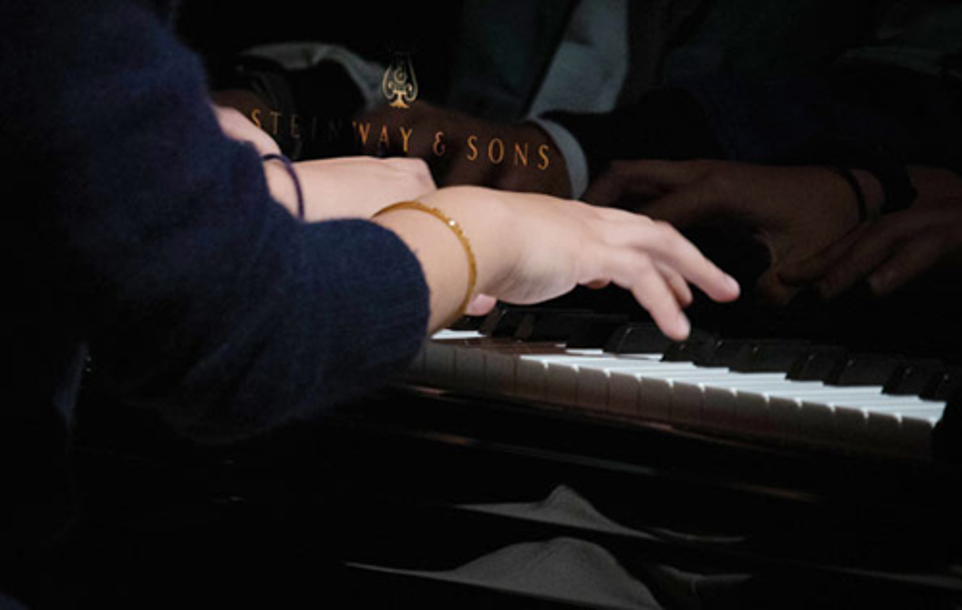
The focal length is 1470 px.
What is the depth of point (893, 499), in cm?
86.1
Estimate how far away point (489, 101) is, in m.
0.816
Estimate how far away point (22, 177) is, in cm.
54.7
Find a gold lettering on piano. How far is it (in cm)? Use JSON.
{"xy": [406, 139], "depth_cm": 81.1}
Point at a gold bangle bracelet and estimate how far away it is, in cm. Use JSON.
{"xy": [460, 237], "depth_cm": 65.7}
